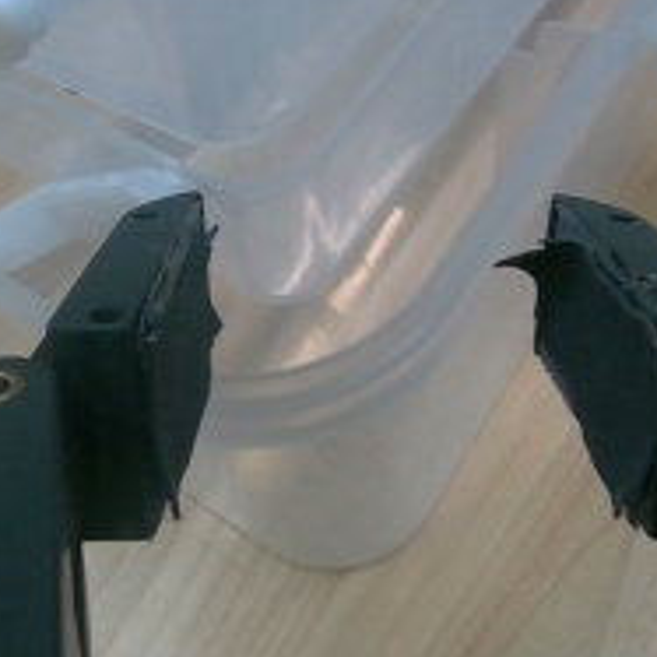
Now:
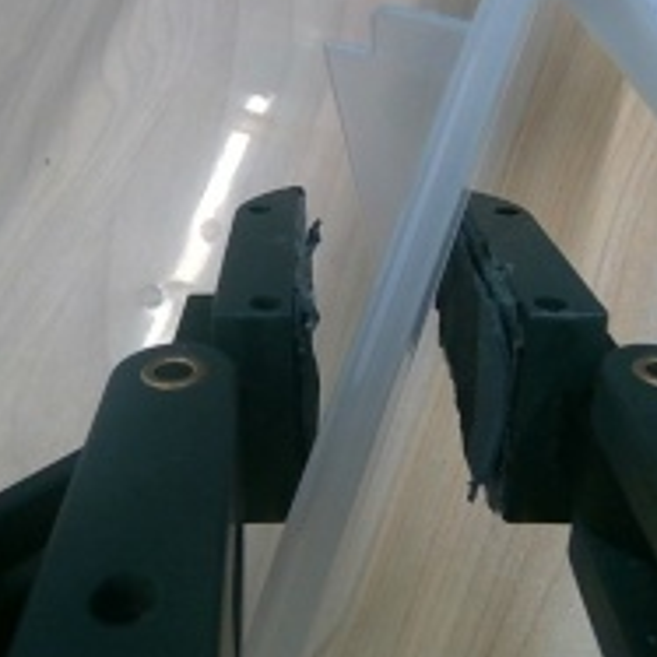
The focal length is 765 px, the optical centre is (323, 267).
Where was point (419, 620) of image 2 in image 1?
[414, 613]
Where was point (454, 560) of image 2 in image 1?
[455, 572]
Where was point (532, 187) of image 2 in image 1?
hidden
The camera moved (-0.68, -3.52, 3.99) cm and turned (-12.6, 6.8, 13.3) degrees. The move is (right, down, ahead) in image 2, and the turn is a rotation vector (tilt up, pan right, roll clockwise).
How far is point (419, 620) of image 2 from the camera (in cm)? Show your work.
Match in image 1: (414, 613)
Lens distortion: small
Corrected for the turn = (414, 613) rotated by (12.6, -6.8, -13.3) degrees = (373, 407)
Disparity in y = 407 − 620 = -213 px
Pixels from centre = 407 − 267 = 140 px
Depth = (focal length × move down − pixels from centre × move ahead) / disparity = (765 × (-3.52) − 140 × 3.99) / (-213) = (-2692.8 − 558.6) / (-213) = -3251.4 / (-213) = 15.3 cm
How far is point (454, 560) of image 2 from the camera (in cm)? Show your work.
Match in image 1: (455, 572)
Lens distortion: small
Corrected for the turn = (455, 572) rotated by (12.6, -6.8, -13.3) degrees = (402, 363)
Disparity in y = 363 − 560 = -197 px
Pixels from centre = 363 − 267 = 96 px
Depth = (focal length × move down − pixels from centre × move ahead) / disparity = (765 × (-3.52) − 96 × 3.99) / (-197) = (-2692.8 − 383.04) / (-197) = -3075.84 / (-197) = 15.6 cm
